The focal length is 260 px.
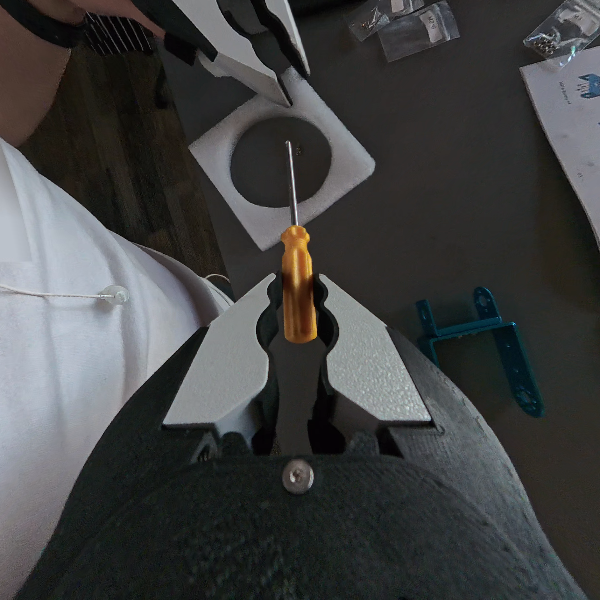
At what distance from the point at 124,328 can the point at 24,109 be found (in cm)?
24.5

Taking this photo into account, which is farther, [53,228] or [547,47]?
[547,47]

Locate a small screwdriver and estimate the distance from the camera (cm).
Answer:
(298, 290), 13.7 cm

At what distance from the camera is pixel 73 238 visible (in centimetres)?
18.6

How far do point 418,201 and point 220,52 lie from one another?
18.0 centimetres

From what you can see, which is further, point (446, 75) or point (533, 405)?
point (446, 75)

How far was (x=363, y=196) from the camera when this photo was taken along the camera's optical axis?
214 millimetres

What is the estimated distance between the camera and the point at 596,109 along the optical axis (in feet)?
0.643

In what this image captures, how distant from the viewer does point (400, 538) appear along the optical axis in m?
0.043

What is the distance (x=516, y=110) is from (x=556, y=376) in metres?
0.210

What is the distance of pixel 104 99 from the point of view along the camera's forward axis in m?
1.565

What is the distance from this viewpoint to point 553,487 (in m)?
0.174

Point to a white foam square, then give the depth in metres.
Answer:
(347, 158), 0.211 metres

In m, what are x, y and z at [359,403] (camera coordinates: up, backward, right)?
(-0.027, -0.068, 0.016)

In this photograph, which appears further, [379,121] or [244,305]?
[379,121]

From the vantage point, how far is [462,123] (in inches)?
8.26

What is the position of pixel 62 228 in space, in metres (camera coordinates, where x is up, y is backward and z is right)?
(0.051, -0.182, -0.167)

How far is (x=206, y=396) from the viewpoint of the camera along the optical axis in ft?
0.232

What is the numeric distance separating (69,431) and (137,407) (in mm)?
125

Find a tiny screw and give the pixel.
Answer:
[298,151]

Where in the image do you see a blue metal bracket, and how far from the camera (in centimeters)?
[511, 352], 17.5 centimeters
